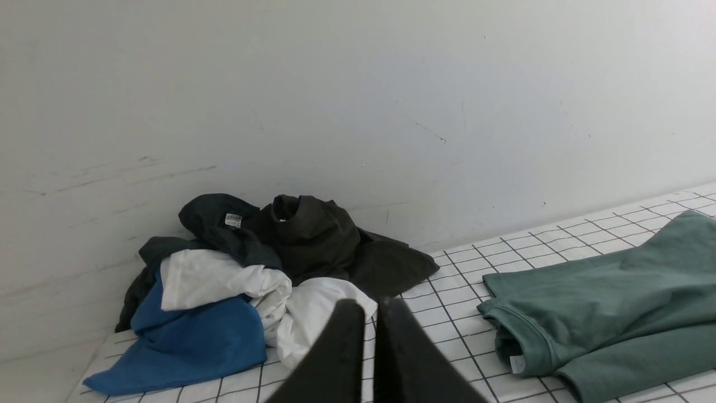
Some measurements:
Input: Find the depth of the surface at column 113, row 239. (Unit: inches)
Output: 30.3 inches
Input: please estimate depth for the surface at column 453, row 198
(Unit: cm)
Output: 83.0 centimeters
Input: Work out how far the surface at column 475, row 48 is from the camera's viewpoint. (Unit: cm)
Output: 76.0 centimeters
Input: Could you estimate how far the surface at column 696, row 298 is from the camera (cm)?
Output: 48.8 centimeters
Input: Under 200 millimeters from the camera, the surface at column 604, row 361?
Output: No
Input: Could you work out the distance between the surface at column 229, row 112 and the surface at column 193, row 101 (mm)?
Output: 52 millimeters
